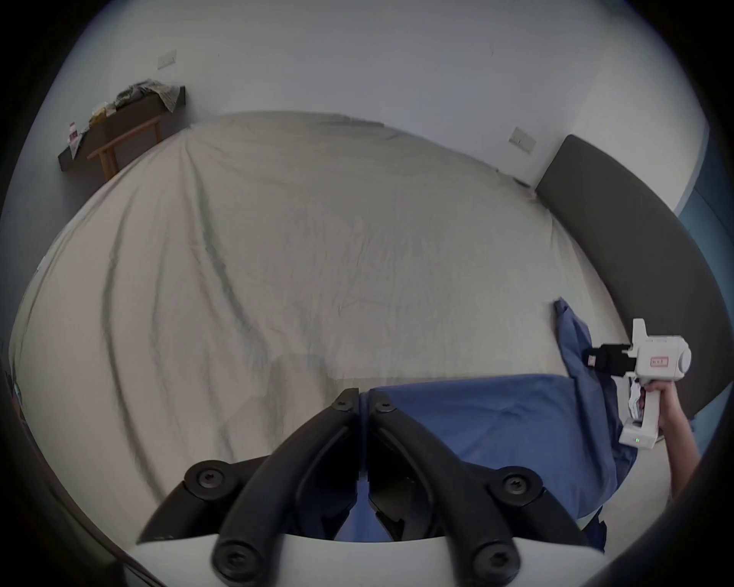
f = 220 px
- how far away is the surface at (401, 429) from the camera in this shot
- Roughly 0.071 m.
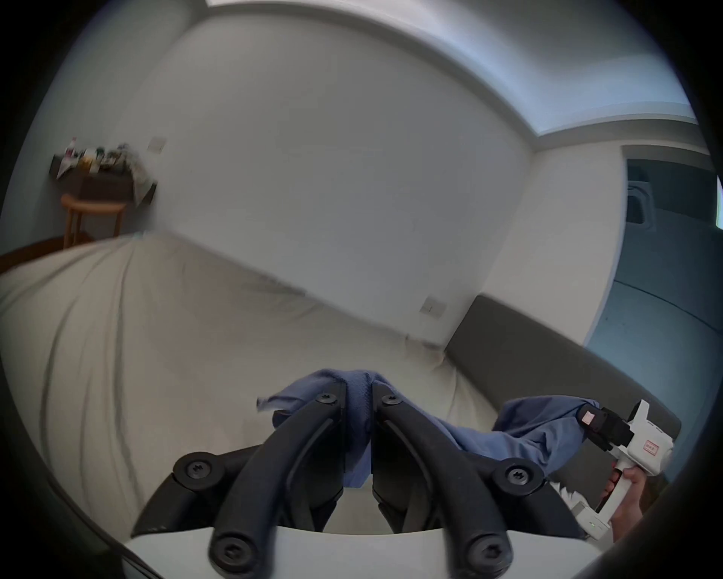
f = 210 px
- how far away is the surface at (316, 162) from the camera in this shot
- Roughly 1.009 m.
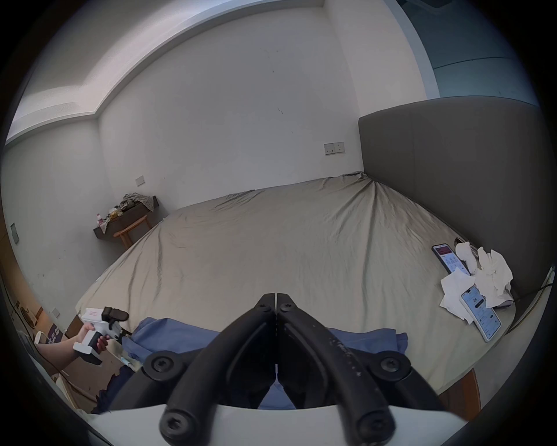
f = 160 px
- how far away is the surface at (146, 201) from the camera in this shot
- Roughly 1.471 m.
